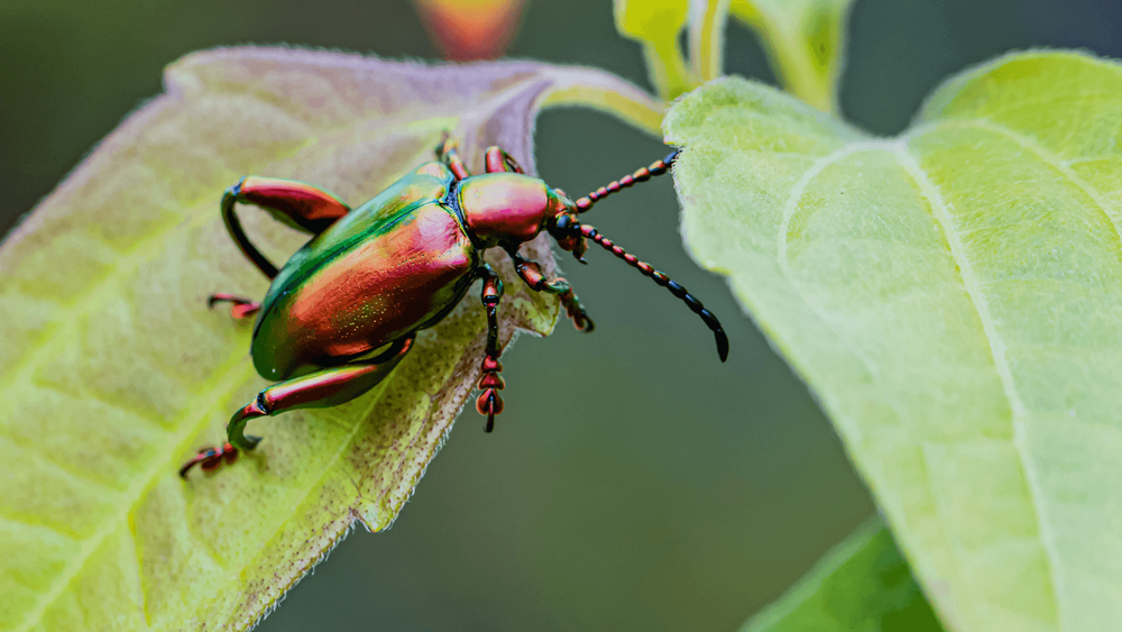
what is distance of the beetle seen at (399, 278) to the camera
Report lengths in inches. Depth: 1.4 inches.
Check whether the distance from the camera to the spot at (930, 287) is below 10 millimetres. No.
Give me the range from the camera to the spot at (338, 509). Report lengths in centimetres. Close to 3.1 centimetres.
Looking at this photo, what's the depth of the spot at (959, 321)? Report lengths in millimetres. It's 24 millimetres away.
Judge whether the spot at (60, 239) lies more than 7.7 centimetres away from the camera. No.
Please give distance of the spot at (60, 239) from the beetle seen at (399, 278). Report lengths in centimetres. Looks like 1.5 centimetres.
